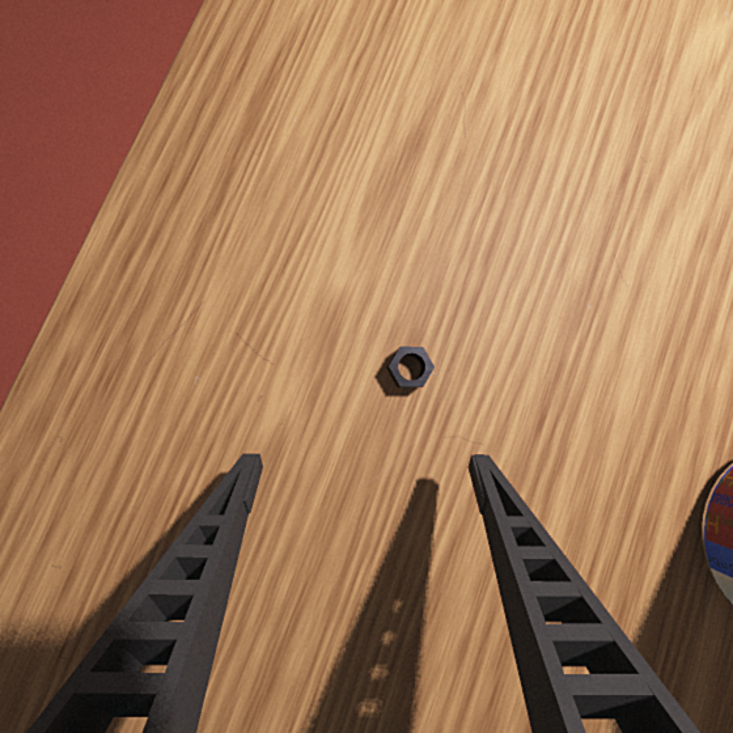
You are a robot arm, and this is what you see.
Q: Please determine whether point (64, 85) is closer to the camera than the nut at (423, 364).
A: No
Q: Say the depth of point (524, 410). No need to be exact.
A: I'd say 0.16 m.
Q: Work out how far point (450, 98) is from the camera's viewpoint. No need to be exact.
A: About 0.17 m from the camera.
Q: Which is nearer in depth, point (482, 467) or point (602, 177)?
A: Closer: point (482, 467)
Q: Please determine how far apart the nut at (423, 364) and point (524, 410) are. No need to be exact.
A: approx 0.05 m
